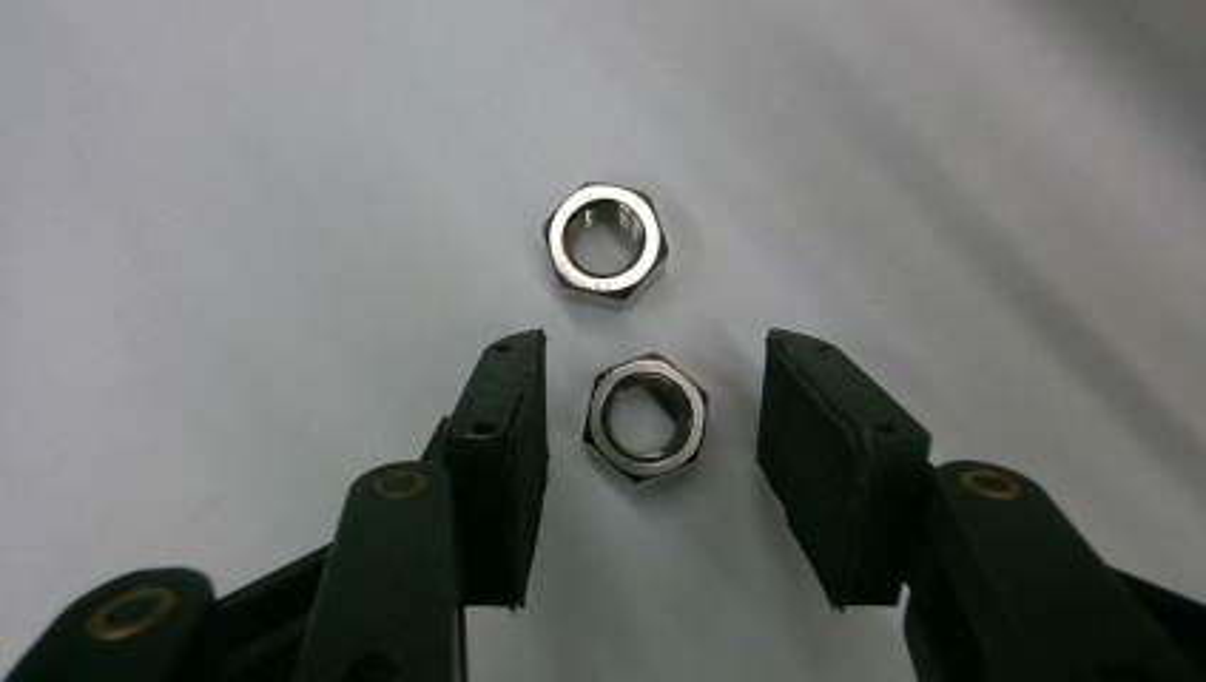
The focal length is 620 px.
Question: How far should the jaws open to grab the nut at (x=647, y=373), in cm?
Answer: About 2.3 centimetres.

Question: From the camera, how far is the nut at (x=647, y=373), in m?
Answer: Depth: 0.112 metres.

